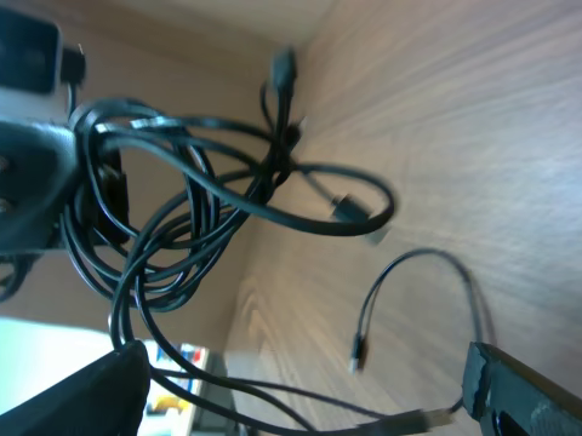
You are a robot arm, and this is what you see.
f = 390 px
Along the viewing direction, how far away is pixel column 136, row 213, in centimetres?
It's roughly 93.5 cm from the lens.
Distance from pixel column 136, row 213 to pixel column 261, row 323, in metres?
0.421 m
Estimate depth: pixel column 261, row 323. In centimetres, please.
Maybe 73.0 cm.
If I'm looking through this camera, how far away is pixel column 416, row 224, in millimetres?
That's 323 mm.
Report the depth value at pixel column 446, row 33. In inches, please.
Pixel column 446, row 33 sits about 13.3 in away.
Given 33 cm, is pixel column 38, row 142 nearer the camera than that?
yes
